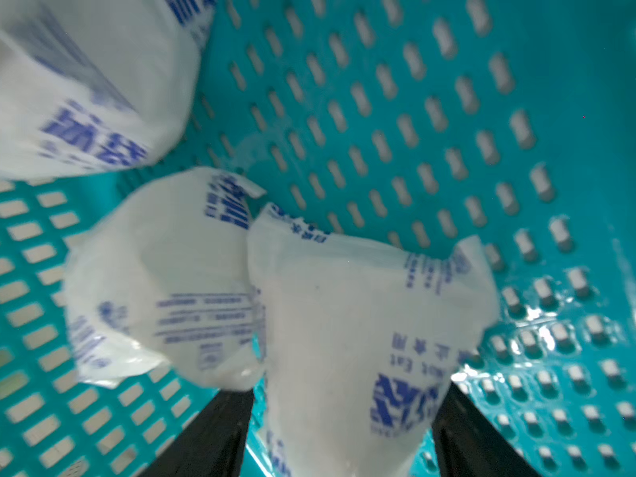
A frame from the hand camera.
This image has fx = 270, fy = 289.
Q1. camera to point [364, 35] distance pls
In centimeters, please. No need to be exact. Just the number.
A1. 8

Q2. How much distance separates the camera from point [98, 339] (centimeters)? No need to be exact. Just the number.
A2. 9

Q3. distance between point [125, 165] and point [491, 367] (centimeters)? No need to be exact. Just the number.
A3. 15

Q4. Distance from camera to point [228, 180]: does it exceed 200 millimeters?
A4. No

